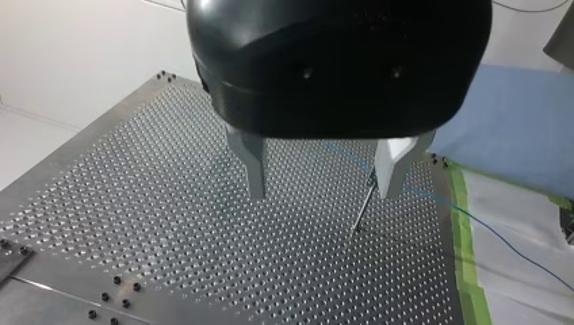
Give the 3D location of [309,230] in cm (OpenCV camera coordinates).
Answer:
(3.3, 10.4, 77.1)

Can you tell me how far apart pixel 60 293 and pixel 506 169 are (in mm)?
1179

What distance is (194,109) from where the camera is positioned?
102.7 centimetres

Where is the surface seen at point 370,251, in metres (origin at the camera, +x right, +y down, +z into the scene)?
(0.146, 0.141, 0.765)

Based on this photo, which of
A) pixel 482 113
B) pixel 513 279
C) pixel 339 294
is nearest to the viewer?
pixel 339 294

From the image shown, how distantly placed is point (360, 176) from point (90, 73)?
137.1 centimetres

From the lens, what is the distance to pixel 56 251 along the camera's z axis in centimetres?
60.7

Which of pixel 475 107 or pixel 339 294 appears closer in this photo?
pixel 339 294

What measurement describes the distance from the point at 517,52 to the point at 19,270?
1.67 metres

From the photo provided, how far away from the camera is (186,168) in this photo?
833 mm

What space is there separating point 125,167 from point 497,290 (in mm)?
737

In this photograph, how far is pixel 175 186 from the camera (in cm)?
78.3

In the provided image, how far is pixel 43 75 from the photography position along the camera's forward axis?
181.7 centimetres

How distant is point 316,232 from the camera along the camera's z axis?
2.538ft

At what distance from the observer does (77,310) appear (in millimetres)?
539

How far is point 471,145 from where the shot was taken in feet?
4.21

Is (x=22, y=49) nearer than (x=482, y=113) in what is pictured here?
No

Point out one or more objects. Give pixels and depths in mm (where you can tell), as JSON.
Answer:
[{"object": "thin blue cable", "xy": [439, 199]}, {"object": "slim post", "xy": [364, 206], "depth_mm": 781}, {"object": "perforated table", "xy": [137, 203], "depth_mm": 724}]
